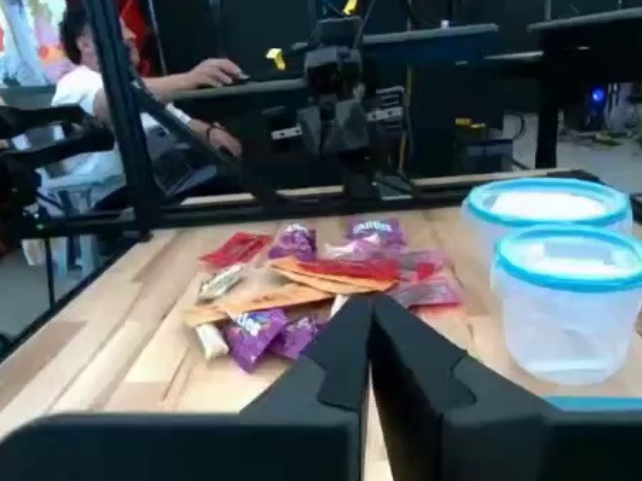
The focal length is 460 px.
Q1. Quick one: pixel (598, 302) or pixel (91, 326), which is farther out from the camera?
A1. Pixel (91, 326).

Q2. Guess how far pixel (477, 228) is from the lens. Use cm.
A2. About 49.4 cm.

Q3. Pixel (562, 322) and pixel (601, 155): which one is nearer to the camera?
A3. Pixel (562, 322).

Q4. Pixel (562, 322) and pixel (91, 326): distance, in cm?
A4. About 45.1 cm.

